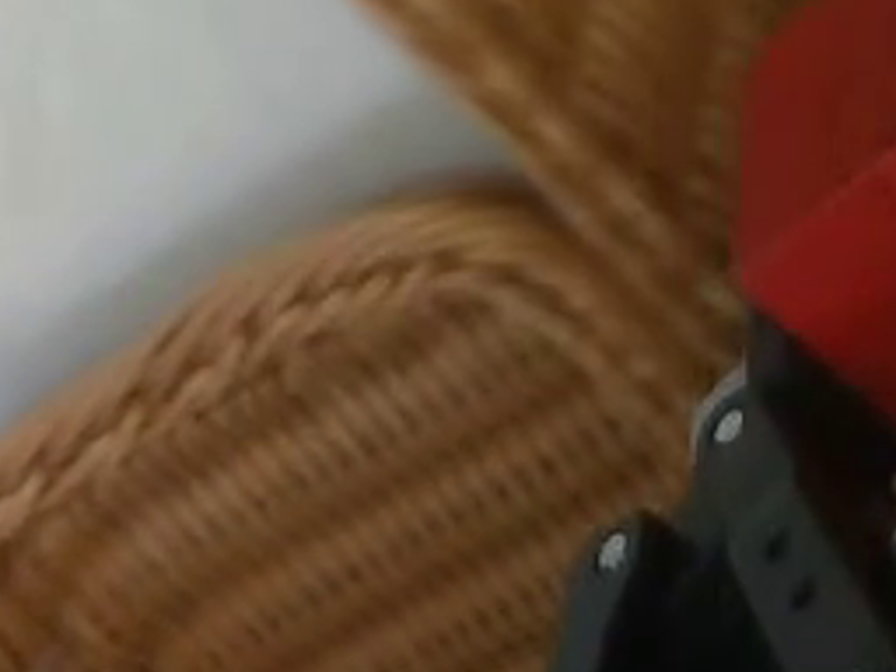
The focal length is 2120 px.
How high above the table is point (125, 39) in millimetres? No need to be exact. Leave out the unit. 0
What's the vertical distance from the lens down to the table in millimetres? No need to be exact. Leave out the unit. 322
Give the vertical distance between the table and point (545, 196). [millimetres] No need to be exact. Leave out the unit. 55
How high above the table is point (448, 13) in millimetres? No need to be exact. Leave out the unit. 65
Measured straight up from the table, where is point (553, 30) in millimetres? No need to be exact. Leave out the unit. 54
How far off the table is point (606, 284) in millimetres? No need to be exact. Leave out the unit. 62
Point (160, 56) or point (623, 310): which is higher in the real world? point (623, 310)
